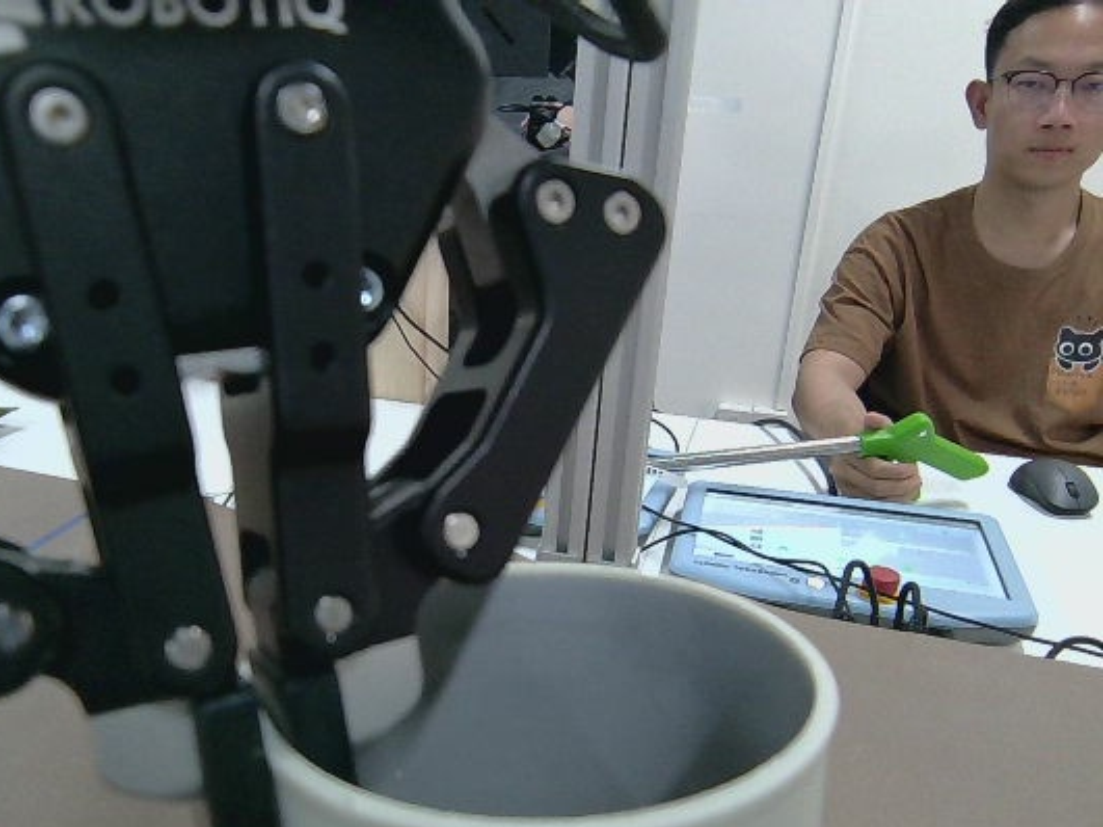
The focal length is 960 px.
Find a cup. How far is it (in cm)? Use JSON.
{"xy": [551, 794], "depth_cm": 18.0}
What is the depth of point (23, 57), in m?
0.098
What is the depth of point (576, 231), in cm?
13.0
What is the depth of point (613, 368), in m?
0.598
